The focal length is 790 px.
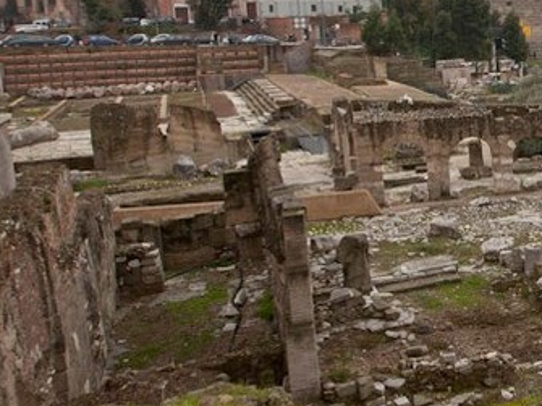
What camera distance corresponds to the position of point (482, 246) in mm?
14503

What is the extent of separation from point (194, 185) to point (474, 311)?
8787 mm

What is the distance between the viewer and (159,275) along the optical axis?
45.3 feet

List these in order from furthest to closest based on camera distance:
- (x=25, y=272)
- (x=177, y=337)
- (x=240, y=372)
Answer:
(x=177, y=337)
(x=240, y=372)
(x=25, y=272)

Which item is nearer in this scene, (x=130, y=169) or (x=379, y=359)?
(x=379, y=359)

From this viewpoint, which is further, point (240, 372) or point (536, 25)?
point (536, 25)

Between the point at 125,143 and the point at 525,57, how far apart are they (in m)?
35.7

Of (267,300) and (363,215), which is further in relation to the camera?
(363,215)

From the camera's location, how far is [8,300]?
23.7ft

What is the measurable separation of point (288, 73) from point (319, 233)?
31.6 meters

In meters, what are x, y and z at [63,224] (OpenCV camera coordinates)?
(-2.60, 0.26, 10.18)

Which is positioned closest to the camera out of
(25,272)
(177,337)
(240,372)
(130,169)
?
(25,272)

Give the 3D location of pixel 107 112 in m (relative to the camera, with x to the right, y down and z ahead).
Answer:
(-4.28, -2.39, 21.07)

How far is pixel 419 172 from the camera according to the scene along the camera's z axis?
76.0 feet

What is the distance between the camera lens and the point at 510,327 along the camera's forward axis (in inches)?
429

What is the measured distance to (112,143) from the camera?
21.4 meters

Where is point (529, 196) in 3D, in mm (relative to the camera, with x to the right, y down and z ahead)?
(6352, -156, 19198)

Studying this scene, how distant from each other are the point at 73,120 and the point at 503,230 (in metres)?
21.3

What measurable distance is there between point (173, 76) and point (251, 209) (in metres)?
32.4

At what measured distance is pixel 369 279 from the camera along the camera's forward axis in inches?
475

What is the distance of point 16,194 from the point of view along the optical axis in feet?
31.3

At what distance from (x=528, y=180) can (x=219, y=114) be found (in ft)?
50.6

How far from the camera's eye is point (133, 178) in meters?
20.8
